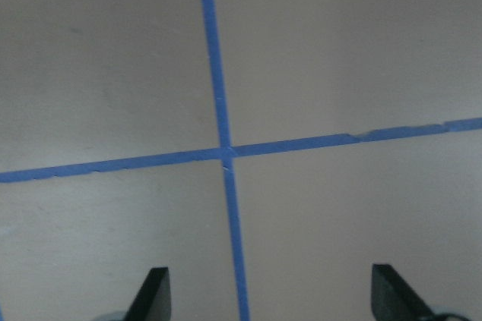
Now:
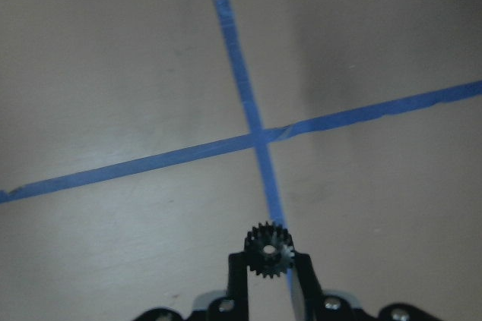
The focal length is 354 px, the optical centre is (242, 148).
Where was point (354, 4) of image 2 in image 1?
[27, 93]
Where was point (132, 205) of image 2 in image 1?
out of view
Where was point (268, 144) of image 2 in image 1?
out of view
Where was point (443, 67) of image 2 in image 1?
[98, 146]
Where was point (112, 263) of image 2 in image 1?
out of view
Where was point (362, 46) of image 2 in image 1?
[35, 124]
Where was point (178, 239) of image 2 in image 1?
out of view
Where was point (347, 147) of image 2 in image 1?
[31, 198]
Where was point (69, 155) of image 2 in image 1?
out of view
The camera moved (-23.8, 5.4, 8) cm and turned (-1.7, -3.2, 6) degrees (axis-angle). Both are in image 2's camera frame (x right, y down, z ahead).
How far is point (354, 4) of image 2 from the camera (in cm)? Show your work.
Same point in image 1: (27, 93)
Lens distortion: small
Corrected for the turn = (27, 93) rotated by (1.7, 3.2, -6) degrees = (47, 105)
Parallax in x = 47 - 354 = -307 px
Pixels from centre = 47 - 242 = -195 px
Depth = (focal length * move right - pixels from centre * move ahead) / parallax = (354 * (-23.8) - (-195) * 8) / (-307) = (-8425.2 - (-1560)) / (-307) = -6865.2 / (-307) = 22.4 cm
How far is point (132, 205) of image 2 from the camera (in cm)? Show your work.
Same point in image 1: out of view, so can't triangulate
Depth ≈ 26.0 cm
